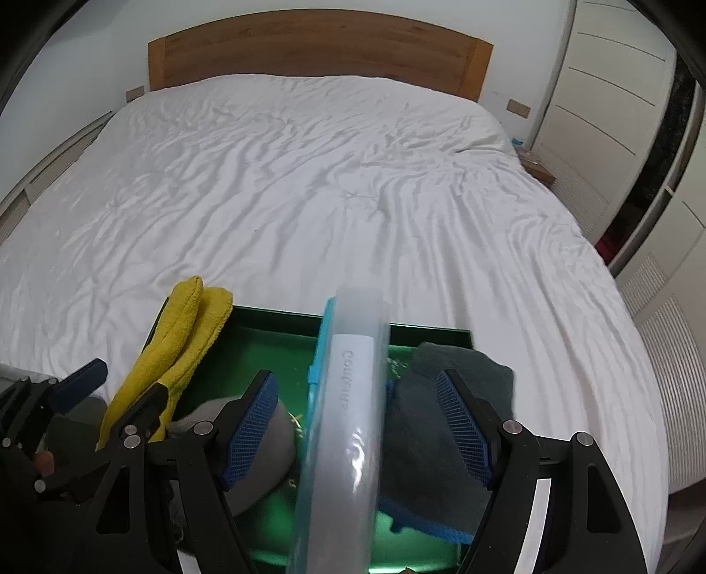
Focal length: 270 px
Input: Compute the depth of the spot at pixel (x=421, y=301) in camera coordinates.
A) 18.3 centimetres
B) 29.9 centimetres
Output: B
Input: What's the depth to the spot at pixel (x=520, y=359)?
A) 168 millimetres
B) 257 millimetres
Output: B
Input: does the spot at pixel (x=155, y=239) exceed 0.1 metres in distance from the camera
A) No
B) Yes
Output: B
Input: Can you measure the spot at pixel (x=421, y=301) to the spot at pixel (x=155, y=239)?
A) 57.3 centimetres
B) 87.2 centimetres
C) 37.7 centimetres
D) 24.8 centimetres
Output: C
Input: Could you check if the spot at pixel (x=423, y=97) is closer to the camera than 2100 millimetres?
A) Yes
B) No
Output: A
